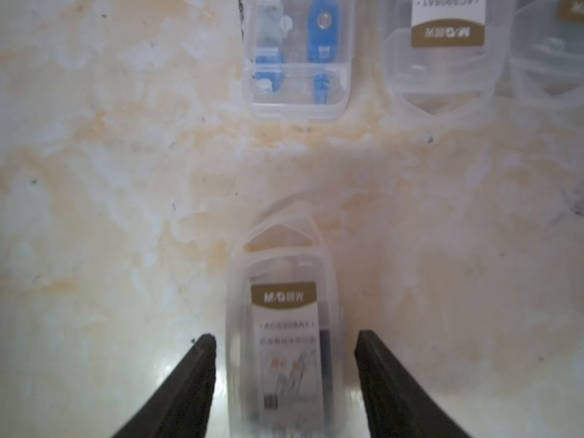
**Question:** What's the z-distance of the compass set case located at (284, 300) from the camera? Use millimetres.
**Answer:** It's about 91 millimetres away.

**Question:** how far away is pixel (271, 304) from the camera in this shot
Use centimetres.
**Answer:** 9.1 centimetres.

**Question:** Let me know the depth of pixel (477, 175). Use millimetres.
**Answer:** Depth: 105 millimetres.

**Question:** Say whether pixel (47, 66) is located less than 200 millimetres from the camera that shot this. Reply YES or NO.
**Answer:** YES

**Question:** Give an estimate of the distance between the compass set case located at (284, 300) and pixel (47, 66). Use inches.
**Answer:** I'd say 6.1 inches.

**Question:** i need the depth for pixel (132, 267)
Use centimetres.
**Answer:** It's 11.2 centimetres away.

